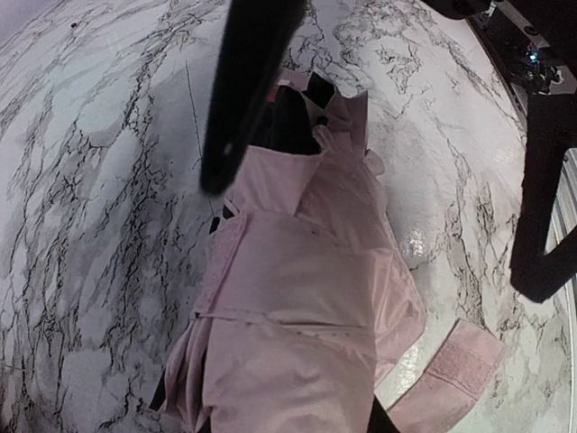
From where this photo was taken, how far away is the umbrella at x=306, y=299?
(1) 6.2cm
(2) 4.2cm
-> 1
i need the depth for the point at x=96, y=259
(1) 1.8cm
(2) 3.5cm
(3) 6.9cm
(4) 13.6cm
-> 4
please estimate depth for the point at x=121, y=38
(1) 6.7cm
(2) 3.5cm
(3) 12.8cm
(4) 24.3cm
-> 4
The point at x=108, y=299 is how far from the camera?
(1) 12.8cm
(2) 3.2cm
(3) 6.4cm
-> 1
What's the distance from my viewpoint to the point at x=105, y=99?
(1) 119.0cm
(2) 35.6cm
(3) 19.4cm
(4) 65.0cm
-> 3
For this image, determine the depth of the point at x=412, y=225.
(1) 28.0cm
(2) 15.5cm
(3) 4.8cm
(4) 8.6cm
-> 2
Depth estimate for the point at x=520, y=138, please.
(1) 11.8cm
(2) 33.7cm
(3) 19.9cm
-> 3
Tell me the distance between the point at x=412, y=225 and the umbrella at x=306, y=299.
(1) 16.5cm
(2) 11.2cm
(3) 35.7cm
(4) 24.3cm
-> 2
